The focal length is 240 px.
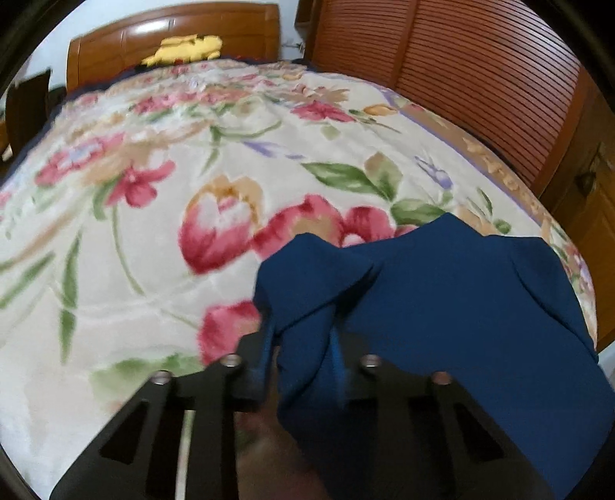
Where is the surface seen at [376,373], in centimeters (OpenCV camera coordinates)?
(2.5, 3.9, 7.1)

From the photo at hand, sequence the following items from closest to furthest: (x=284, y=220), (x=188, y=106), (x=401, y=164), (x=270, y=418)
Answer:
(x=270, y=418) → (x=284, y=220) → (x=401, y=164) → (x=188, y=106)

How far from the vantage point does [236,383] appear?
0.229ft

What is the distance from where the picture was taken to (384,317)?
0.124 meters

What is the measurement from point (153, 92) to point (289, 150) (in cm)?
74.8

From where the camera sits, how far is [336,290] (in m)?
0.113

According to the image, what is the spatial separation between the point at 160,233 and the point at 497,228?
1.447 ft

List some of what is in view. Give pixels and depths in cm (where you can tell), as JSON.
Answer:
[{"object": "floral blanket", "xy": [154, 231], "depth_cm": 18.5}, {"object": "dark blue garment", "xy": [461, 300]}]

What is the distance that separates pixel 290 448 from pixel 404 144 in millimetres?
482

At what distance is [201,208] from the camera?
0.689ft

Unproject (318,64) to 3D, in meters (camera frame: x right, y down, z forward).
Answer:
(0.097, -1.125, 1.046)

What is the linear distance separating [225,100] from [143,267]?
1.584 ft

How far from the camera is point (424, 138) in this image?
1.360 feet

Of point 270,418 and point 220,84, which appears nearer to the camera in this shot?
point 270,418

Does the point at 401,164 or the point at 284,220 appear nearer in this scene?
the point at 284,220

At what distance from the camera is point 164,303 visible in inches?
5.71

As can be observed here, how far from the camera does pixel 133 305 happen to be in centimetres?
13.9

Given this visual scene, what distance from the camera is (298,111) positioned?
415 millimetres
